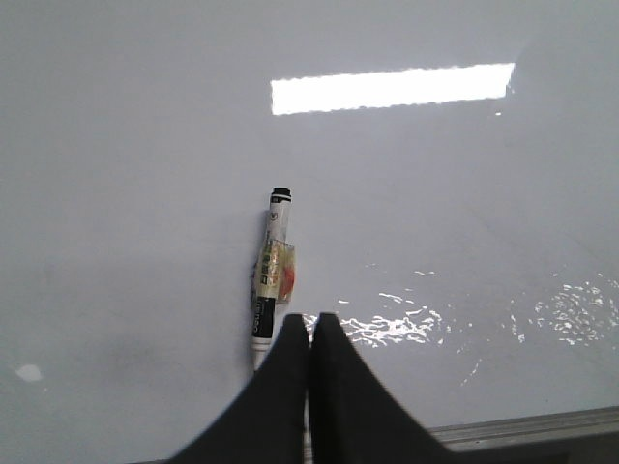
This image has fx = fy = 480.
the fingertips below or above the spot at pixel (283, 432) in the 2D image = above
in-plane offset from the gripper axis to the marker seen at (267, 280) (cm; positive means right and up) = [-2.7, -9.1]
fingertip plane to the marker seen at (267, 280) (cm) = 20.0
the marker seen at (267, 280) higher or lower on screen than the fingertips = higher
